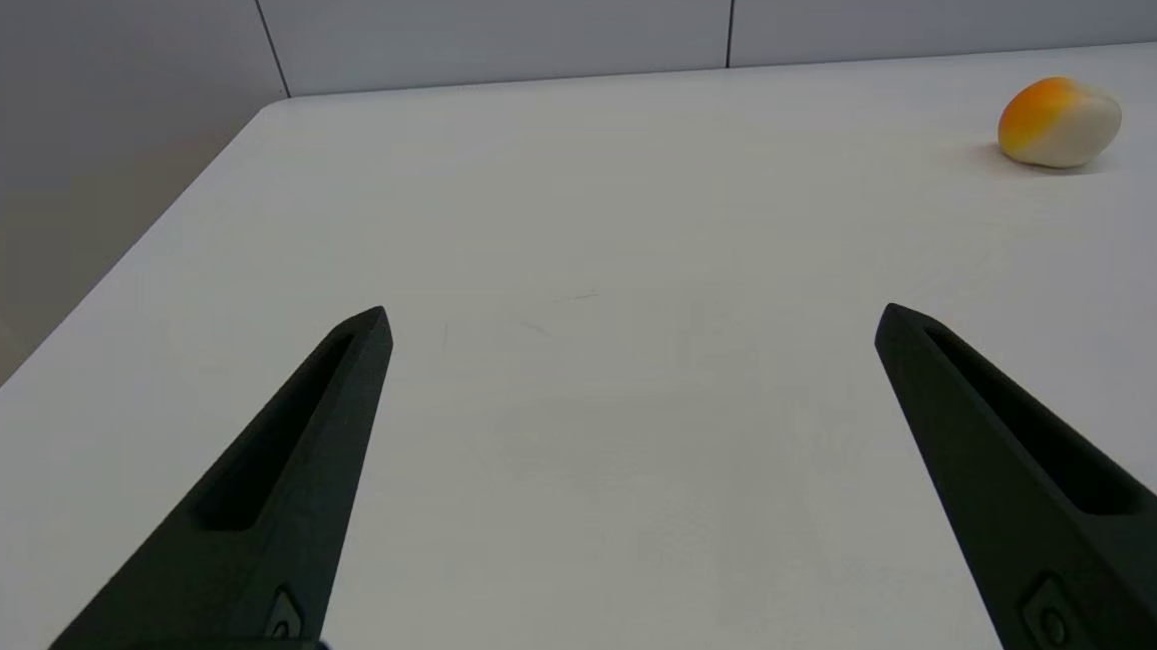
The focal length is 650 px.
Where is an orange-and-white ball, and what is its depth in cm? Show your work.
Position in the image: (1059, 124)
Edges: (1053, 167), (1066, 78)
Size in pixels = sqrt((1066 - 1053)**2 + (167 - 78)**2) = 90 px
Actual size ~ 5.3 cm
Distance = focal length * actual size / size in pixels = 650 * 5.3 / 90 = 38.3 cm
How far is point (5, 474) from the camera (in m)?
0.263
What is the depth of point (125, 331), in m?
0.334
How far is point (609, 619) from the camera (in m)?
0.204
